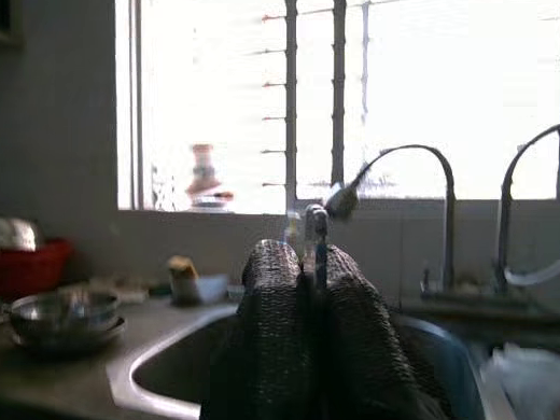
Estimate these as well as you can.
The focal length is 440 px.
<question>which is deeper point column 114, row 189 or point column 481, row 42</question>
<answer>Point column 114, row 189.</answer>
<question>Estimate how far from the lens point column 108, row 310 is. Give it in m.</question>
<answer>0.616 meters.</answer>
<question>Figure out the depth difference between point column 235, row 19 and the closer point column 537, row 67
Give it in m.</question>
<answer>0.199 meters.</answer>
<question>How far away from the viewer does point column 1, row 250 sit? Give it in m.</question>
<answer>0.912 meters.</answer>
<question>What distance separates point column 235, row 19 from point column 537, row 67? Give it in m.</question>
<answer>0.673 meters.</answer>
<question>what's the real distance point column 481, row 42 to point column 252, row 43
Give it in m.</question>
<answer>0.507 meters.</answer>
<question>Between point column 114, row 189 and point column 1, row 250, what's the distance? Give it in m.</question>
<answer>0.295 meters.</answer>
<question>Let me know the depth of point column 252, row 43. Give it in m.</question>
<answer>1.075 meters.</answer>
